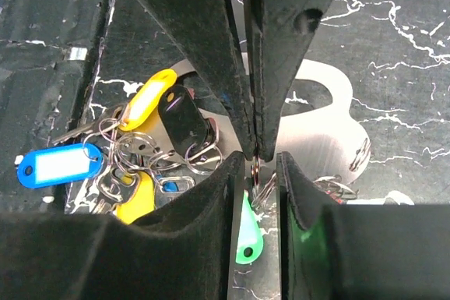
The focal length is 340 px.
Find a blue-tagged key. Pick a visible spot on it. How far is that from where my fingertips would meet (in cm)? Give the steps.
Where the fingertips would meet: pixel (258, 156), depth ~ 14.9 cm
Blue-tagged key: pixel (65, 164), depth ~ 19.8 cm
Forward = object depth - fingertip depth = 19.8 - 14.9 = 4.9 cm
Right of the fingertips ~ -11.6 cm
Down from the fingertips ~ 1.0 cm
Distance = sqrt(forward**2 + right**2 + down**2) = sqrt(4.9**2 + (-11.6)**2 + 1.0**2) = 12.6 cm
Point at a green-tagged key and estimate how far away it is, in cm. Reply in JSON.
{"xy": [251, 239], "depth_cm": 19.4}
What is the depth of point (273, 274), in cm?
20.0
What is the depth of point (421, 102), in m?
0.241
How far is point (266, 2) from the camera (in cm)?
8.0
